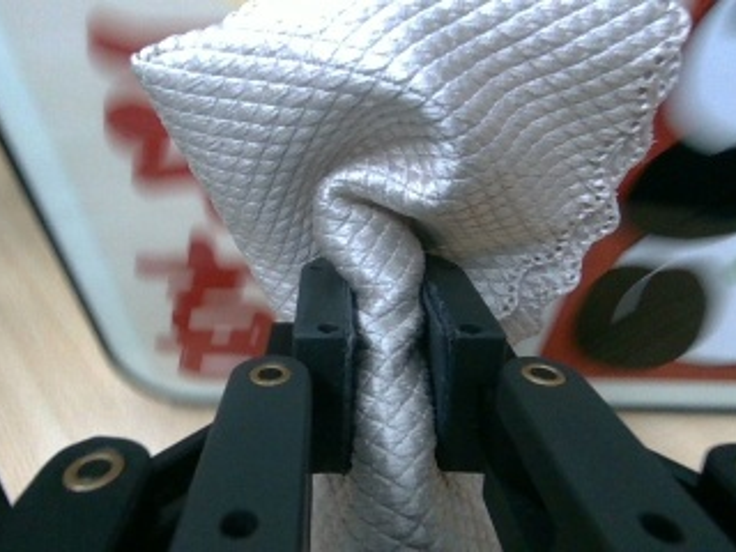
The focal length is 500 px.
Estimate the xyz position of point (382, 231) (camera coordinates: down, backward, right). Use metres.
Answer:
(-0.008, -0.090, 0.002)

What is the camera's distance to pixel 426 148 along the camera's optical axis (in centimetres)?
8.3

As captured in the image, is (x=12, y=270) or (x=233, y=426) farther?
(x=12, y=270)

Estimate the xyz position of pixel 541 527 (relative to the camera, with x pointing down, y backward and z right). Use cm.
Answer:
(3.2, -6.5, 2.2)

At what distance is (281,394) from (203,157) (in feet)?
0.149

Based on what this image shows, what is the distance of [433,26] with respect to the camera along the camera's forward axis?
2.99 inches

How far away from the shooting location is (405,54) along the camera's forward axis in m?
0.076

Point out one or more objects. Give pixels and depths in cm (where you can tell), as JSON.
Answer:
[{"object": "panda board", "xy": [716, 265]}, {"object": "white cloth", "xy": [417, 148], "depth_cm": 8.4}]

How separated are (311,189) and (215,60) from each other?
2.7 centimetres

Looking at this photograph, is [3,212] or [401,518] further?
[3,212]

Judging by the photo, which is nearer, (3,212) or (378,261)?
(378,261)

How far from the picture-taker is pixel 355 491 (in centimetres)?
8.3

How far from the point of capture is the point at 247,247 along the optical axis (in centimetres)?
9.8

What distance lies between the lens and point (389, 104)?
0.257 ft

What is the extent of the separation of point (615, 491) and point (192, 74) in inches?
3.14

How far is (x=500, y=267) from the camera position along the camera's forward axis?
99 millimetres

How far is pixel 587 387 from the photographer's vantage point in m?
0.071

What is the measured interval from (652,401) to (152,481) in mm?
173
